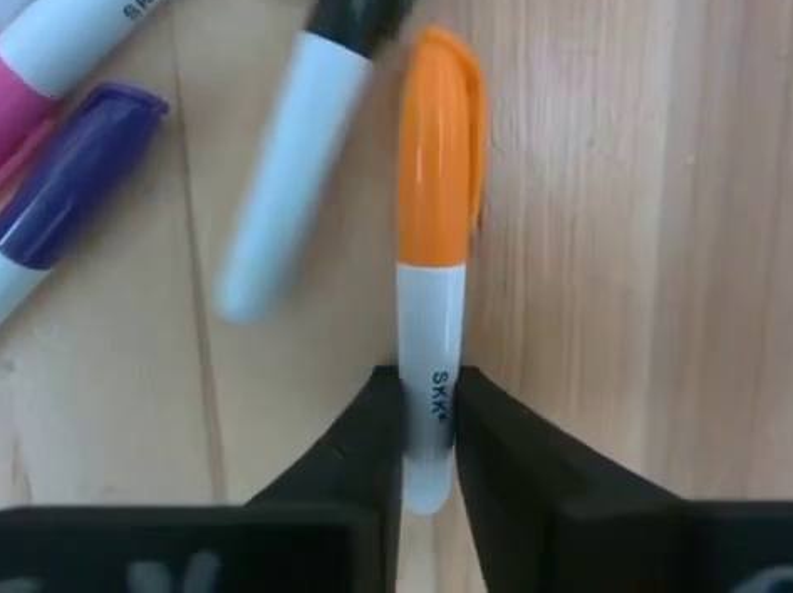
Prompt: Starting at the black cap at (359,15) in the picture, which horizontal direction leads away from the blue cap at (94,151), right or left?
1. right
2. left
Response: 1

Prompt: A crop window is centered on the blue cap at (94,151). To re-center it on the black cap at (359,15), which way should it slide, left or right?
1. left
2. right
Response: 2

